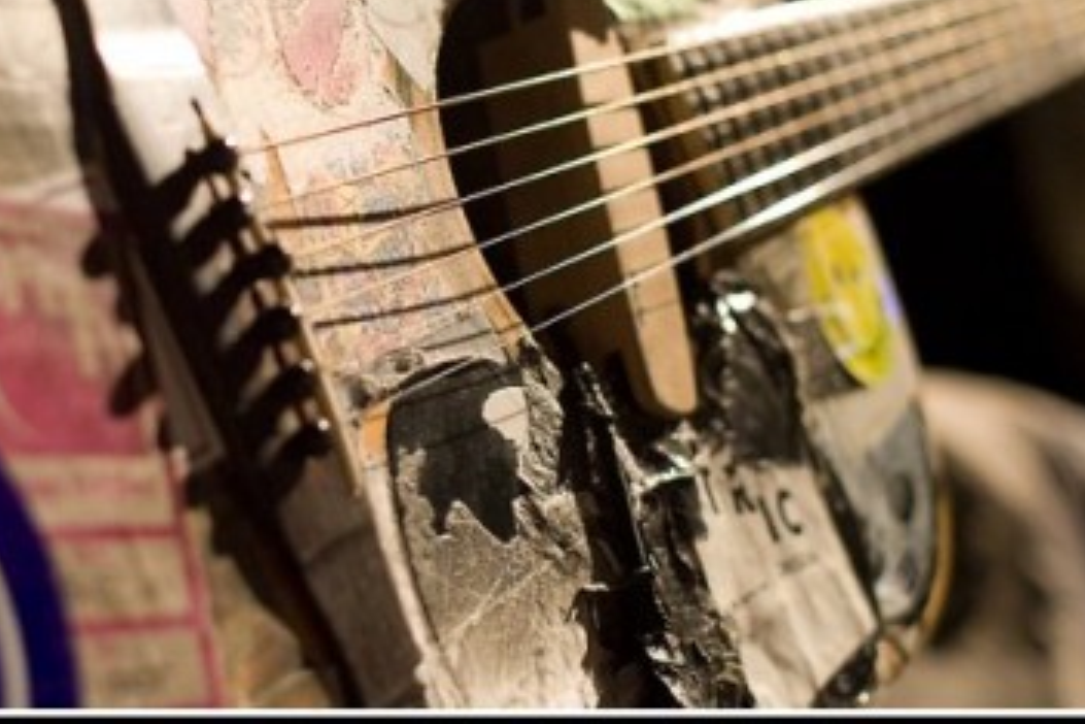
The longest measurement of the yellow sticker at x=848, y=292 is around 2.0 in.
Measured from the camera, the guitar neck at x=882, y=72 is 29.1 in away.
